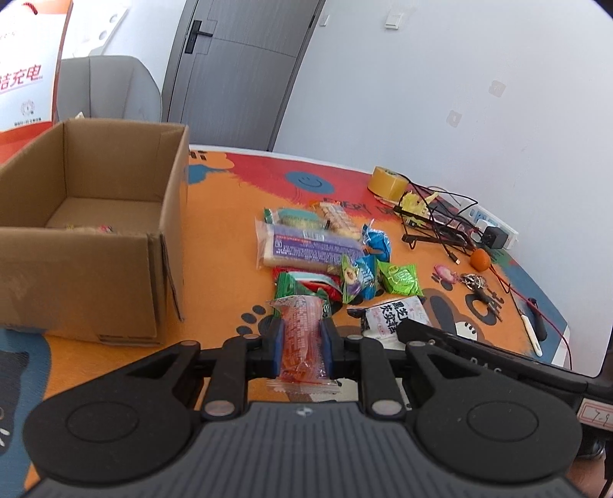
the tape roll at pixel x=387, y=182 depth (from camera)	55.3 centimeters
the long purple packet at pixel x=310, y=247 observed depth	28.9 centimeters
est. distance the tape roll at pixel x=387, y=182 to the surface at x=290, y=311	48.1 centimeters
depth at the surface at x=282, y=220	33.6 centimeters
